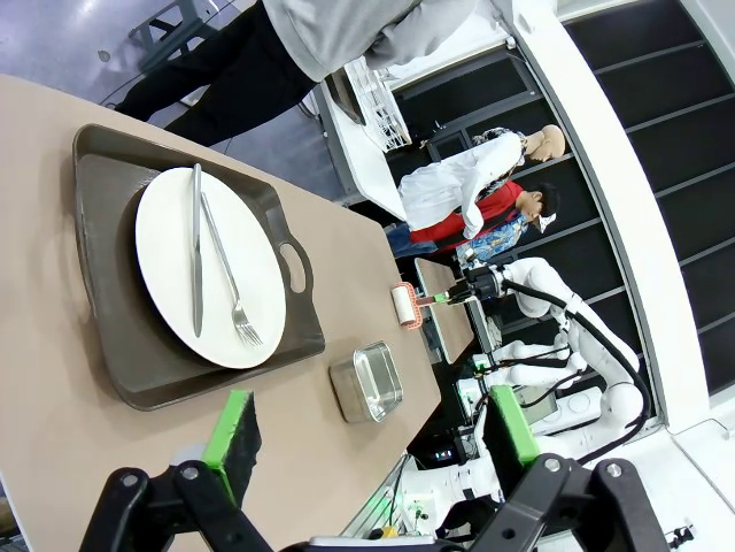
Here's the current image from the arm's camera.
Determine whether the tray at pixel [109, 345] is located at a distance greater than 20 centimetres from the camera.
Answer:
yep
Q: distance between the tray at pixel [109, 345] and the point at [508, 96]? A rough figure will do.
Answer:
approx. 484 centimetres
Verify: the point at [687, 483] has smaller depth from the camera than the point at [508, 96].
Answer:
yep
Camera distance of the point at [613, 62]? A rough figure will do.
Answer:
approx. 357 centimetres
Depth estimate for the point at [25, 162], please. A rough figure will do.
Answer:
approx. 28 centimetres
